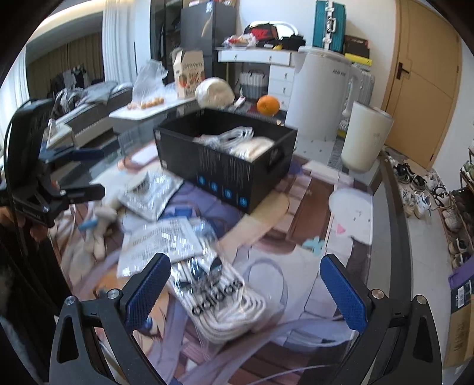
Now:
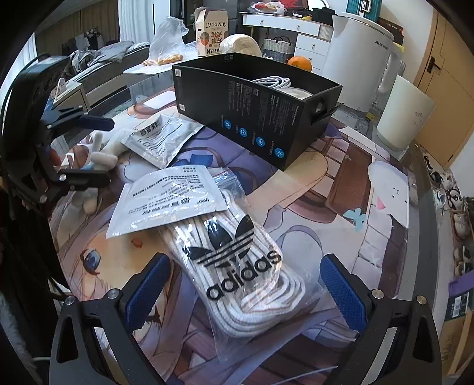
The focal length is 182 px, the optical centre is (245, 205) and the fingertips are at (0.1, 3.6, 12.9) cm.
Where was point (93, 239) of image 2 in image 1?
[103, 278]
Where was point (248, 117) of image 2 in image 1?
[216, 175]
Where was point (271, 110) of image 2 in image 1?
[231, 169]
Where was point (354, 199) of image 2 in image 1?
[313, 229]
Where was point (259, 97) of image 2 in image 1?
[221, 160]
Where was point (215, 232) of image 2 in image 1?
[196, 269]
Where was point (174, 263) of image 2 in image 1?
[168, 293]
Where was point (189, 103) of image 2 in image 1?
[170, 160]
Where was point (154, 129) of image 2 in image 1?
[143, 187]
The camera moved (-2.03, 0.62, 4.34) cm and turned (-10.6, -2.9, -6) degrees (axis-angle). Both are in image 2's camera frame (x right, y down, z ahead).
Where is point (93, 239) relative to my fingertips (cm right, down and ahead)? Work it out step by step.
In image 1: (103, 278)
Lens distortion: too large to triangulate
Depth ≈ 11.5 cm
Right of the camera ≈ -13.2 cm
Down from the camera ≈ 3.0 cm
From the fingertips = (right, down, depth) - fingertips = (-13.2, 3.0, 11.5) - (0.1, 3.6, 12.9) = (-13.3, -0.6, -1.4) cm
Would the fingertips close on that exact spot? no
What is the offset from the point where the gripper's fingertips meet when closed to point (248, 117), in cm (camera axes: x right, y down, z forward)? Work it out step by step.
In image 1: (216, 175)
Lens distortion: too large to triangulate
Depth ≈ 15.2 cm
Right of the camera ≈ 0.3 cm
Down from the camera ≈ -7.9 cm
From the fingertips = (right, down, depth) - fingertips = (0.3, -7.9, 15.2) - (0.1, 3.6, 12.9) = (0.2, -11.5, 2.3) cm
Would the fingertips close on that exact spot? no
